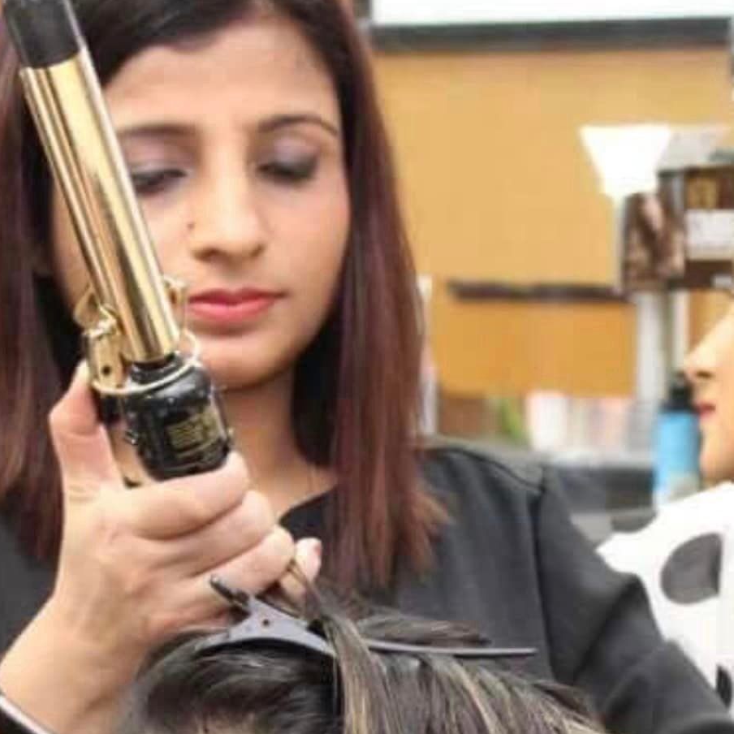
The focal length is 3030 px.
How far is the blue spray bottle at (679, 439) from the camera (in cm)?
272.7
